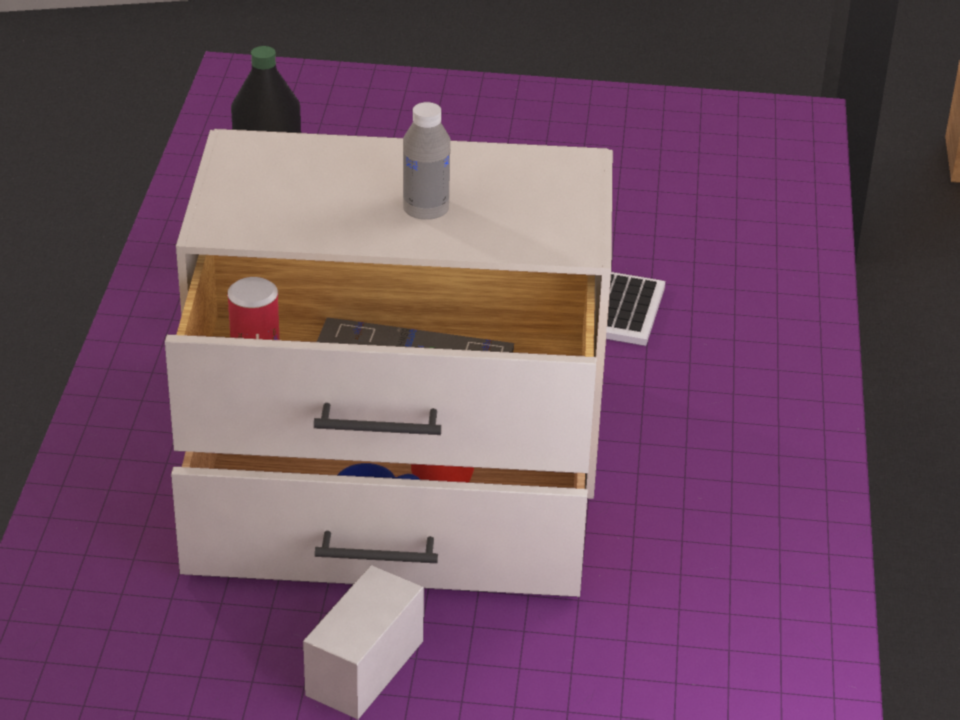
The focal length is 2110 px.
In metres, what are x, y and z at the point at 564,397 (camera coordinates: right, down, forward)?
(0.087, 0.039, 2.173)

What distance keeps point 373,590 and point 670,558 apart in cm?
36.8

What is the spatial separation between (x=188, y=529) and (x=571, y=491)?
16.46 inches

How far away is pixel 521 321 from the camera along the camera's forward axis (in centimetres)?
241.5

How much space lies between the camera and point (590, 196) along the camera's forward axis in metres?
2.37

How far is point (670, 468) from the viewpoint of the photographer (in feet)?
8.22

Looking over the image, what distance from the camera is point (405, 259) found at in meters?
2.27

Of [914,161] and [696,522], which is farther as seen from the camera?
[914,161]

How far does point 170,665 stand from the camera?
2233 mm

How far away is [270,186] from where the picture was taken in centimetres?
236.7

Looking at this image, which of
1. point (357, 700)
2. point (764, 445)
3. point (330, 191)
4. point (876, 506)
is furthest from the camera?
point (876, 506)

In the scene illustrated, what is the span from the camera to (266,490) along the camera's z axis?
2.24 m

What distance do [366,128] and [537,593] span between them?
1.00m

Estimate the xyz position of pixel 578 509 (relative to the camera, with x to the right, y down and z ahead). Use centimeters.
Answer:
(10.4, 15.8, 223.6)

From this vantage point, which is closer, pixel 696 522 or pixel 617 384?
pixel 696 522

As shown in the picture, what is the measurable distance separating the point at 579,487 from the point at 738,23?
100.67 inches

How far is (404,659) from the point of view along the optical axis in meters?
2.24

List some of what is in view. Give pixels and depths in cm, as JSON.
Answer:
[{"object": "bottle", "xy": [426, 164], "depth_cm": 227.8}]
